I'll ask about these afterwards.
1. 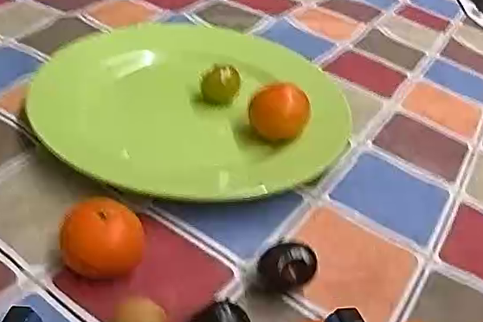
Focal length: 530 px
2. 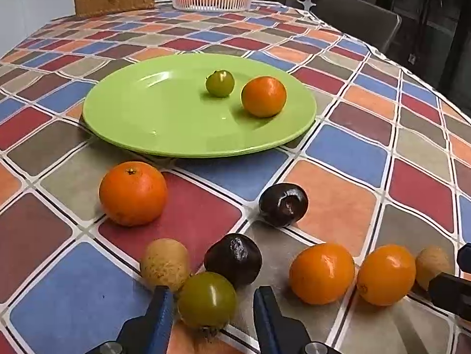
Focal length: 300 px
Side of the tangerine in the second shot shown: left.
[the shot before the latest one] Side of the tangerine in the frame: left.
